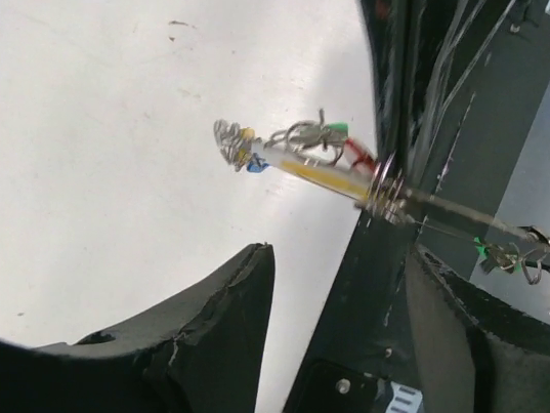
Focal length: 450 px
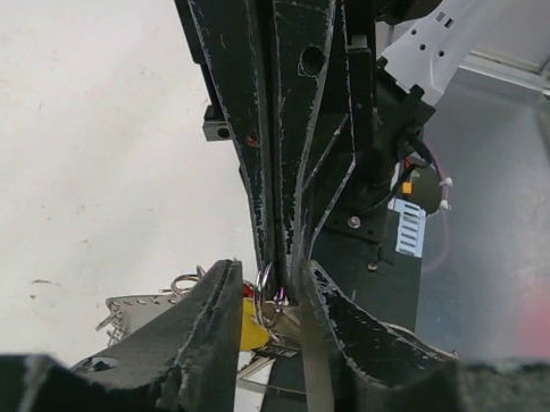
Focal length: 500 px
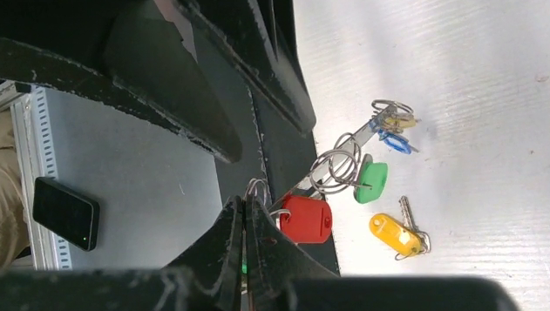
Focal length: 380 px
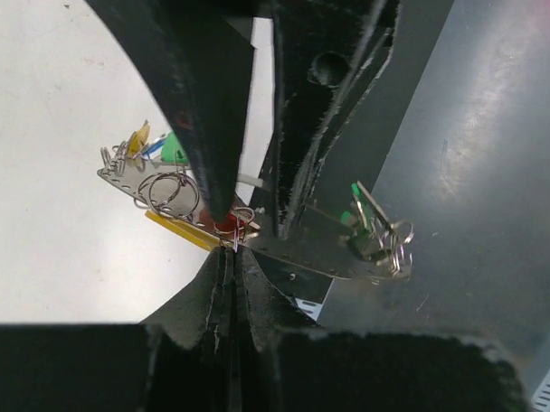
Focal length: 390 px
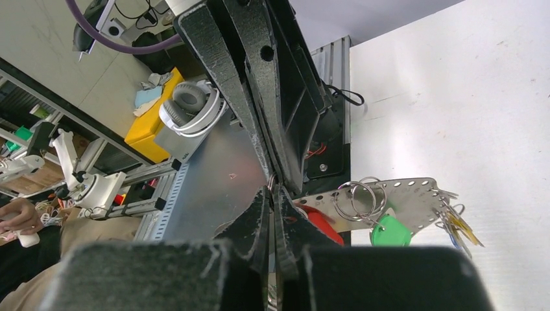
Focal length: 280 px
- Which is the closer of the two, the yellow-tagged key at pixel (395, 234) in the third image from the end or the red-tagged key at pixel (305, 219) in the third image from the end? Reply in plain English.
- The red-tagged key, it seems.
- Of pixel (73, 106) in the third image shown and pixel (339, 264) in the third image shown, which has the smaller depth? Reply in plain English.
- That would be pixel (339, 264) in the third image shown.
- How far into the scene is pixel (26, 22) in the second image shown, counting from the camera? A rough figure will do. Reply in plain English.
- It's 0.65 m away.
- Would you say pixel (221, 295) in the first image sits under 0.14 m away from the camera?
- yes
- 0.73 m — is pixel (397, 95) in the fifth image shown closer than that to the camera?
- yes
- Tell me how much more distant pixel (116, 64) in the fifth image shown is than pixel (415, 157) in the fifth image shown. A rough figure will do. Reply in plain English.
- Depth difference is 2.07 m.
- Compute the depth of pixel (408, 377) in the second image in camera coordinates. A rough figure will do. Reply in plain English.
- Somewhere near 0.07 m.
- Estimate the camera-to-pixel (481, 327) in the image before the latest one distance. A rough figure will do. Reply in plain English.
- Roughly 0.53 m.
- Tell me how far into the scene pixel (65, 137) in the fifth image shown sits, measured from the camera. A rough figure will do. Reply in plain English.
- Its depth is about 0.79 m.
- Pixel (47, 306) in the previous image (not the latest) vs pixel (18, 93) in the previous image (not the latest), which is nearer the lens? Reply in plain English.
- Pixel (18, 93) in the previous image (not the latest), it seems.
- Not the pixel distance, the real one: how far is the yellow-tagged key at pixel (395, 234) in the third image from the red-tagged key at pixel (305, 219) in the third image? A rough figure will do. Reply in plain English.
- Somewhere around 0.21 m.
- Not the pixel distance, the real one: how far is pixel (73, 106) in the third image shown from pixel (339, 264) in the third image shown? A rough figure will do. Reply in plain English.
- Looks like 0.47 m.
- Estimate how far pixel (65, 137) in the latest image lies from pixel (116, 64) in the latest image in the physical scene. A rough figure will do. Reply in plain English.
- Roughly 2.05 m in a straight line.
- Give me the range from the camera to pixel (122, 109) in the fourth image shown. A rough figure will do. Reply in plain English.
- Close to 0.40 m.
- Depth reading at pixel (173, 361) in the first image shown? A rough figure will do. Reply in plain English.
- The camera is 0.07 m from pixel (173, 361) in the first image shown.
